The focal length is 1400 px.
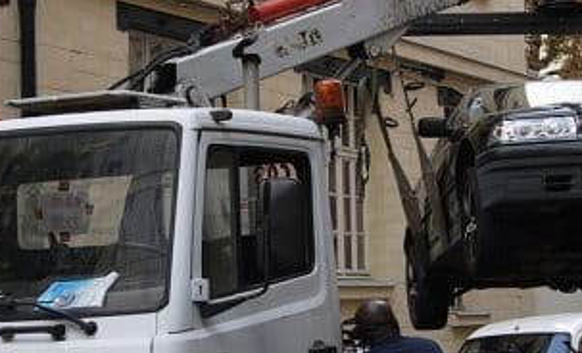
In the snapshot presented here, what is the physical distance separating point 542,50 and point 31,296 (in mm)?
27779

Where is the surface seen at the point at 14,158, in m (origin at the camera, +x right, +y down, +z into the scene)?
(-1.19, -0.08, 6.08)

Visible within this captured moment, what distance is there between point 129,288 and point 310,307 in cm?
104

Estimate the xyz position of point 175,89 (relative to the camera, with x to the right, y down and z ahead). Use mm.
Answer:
(-641, -485, 7870)

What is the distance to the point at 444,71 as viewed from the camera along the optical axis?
67.6 feet

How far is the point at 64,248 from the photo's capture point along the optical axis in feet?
18.9

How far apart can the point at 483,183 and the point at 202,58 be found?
1.72 m

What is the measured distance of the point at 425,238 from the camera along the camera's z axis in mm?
9431

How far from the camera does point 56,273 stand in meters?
5.71

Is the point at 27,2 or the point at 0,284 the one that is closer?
the point at 0,284

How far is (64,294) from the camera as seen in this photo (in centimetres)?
558

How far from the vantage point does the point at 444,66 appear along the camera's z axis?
20536 millimetres

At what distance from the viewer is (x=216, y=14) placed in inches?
648

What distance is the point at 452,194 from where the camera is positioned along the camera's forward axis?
8.71 m

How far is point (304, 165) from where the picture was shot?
6452mm

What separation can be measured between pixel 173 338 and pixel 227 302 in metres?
0.35

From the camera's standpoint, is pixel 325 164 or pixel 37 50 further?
pixel 37 50

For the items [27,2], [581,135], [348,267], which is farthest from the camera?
[348,267]

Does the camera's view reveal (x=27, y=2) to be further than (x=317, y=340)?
Yes

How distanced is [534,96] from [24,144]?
144 inches

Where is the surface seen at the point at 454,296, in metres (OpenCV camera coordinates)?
(1.16, 0.85, 9.89)

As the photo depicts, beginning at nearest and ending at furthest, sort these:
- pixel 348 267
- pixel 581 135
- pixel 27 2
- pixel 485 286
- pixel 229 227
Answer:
pixel 229 227
pixel 581 135
pixel 485 286
pixel 27 2
pixel 348 267

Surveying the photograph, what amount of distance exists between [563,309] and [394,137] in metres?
9.50
